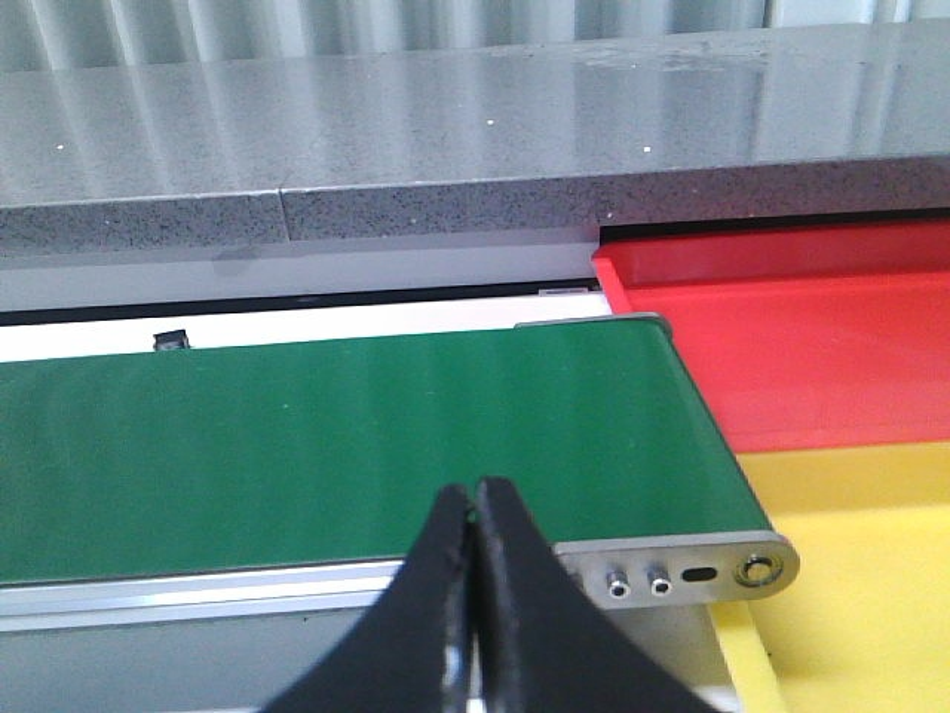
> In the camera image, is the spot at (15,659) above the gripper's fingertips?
No.
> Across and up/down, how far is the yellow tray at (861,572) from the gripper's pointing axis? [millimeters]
Right 159 mm, down 128 mm.
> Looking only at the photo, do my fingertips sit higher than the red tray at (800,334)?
No.
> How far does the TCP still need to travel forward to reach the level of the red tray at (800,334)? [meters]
About 0.352 m.
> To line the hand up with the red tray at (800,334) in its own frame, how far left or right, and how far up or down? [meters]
Right 0.209 m, down 0.094 m.
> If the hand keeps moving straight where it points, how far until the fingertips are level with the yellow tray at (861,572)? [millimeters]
About 157 mm.
